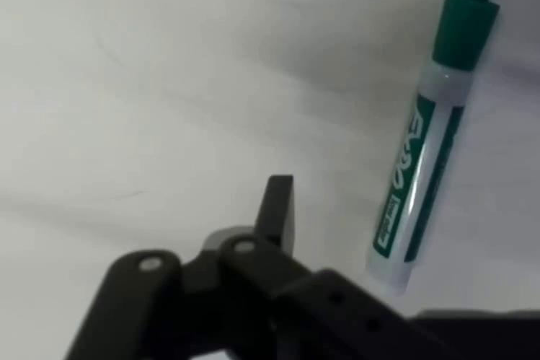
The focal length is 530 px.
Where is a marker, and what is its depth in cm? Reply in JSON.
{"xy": [467, 18], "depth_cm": 17.9}
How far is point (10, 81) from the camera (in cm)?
19.2
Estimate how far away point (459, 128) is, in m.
0.202
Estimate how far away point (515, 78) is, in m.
0.196
